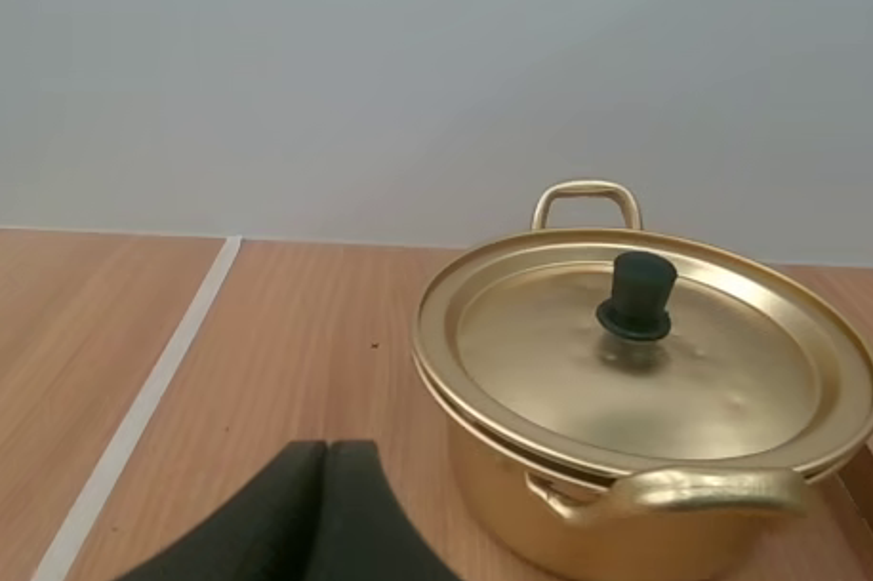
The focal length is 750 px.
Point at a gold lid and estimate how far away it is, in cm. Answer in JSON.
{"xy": [761, 380], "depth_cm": 26.1}
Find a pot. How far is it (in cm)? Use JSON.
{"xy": [647, 391], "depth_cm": 25.2}
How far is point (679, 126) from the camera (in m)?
0.444
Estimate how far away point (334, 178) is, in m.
0.475
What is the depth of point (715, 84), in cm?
43.0
